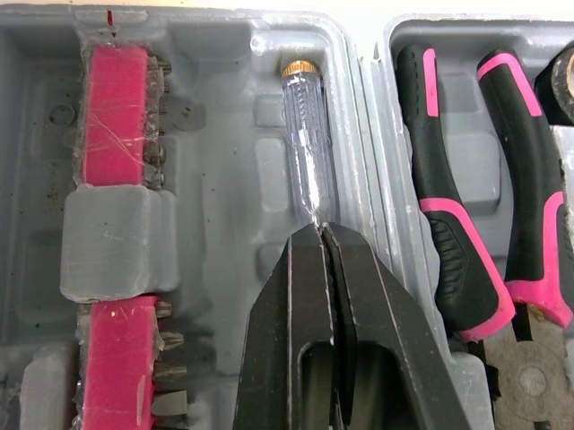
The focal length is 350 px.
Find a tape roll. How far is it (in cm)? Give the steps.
Position in the image: (554, 82)
Edges: (554, 57), (554, 124)
Apparent size = 124 - 57 = 67 px
True size: about 2.4 cm
Distance from the camera = focal length * true size / apparent size = 350 * 2.4 / 67 = 12.5 cm
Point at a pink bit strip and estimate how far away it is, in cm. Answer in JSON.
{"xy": [505, 313], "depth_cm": 10.0}
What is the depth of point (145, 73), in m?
0.106
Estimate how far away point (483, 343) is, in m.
0.101
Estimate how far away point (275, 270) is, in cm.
7.7
